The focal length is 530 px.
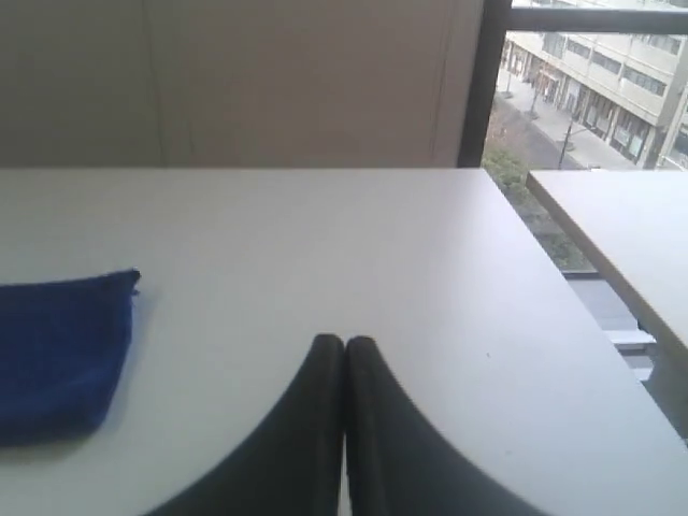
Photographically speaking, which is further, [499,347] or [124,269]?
[124,269]

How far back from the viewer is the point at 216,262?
53.6 centimetres

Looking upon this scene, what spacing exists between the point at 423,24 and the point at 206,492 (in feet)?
2.96

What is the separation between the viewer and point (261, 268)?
53.1cm

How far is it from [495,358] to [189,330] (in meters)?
0.25

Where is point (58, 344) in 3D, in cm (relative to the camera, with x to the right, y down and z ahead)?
(-22.4, 8.6, 42.2)

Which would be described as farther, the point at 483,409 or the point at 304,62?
the point at 304,62

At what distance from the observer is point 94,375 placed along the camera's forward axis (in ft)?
1.28

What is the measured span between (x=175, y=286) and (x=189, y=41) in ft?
1.60

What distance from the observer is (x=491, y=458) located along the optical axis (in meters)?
0.35

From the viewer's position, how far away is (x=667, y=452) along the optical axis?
0.36 m

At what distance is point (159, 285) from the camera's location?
0.50m

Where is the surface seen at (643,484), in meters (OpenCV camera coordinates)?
(0.190, 0.157, 0.337)

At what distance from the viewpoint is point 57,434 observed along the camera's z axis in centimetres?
35.4

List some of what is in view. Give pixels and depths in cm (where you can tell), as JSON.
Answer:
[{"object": "towel", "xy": [59, 349], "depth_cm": 41.7}, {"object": "window", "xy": [587, 86]}]

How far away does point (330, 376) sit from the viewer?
0.10 metres

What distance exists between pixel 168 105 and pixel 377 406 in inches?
34.45

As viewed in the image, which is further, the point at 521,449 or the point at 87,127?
the point at 87,127
